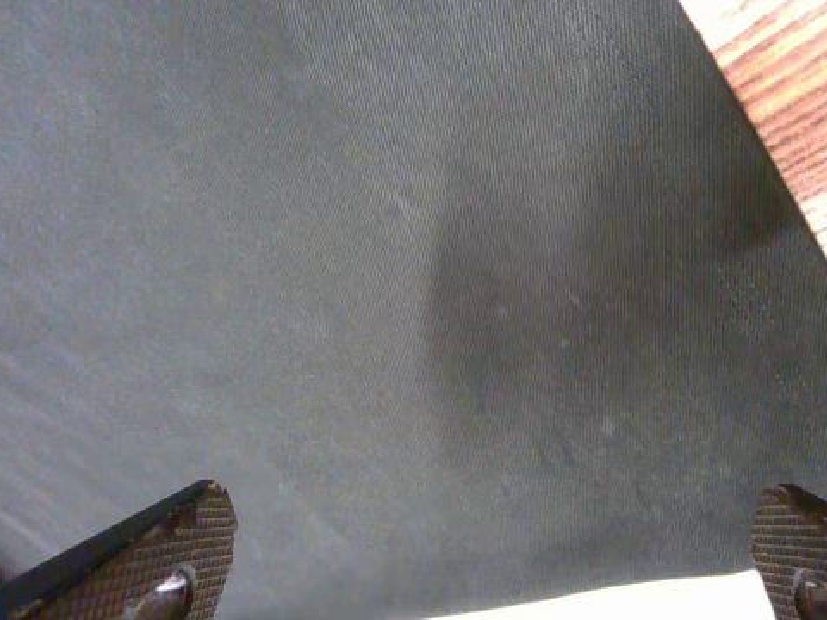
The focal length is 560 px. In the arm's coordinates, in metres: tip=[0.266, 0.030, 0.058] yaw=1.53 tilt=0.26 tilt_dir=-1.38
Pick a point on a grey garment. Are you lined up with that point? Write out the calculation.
Grey garment: at (388, 272)
Going straight down, the gripper lands at: (555, 323)
Error right in the image: about -0.048 m
Error up in the image: about 0.009 m
Image right, in the arm's axes = (cos(yaw), sin(yaw)) = (cos(1.53), sin(1.53)) = (0.041, 0.999)
Image up, in the arm's axes = (-sin(yaw), cos(yaw)) = (-0.999, 0.041)
Move = error right * image right + error up * image up = -0.048 * (0.041, 0.999) + 0.009 * (-0.999, 0.041) = (-0.011, -0.048) m
Goal = tip + move = (0.266, 0.030) + (-0.011, -0.048) = (0.255, -0.018) m
Length of the move = sqrt((-0.011)^2 + (-0.048)^2) = 0.049 m
Lined up (within 0.02 m)? 0.049 >= 0.02, so no
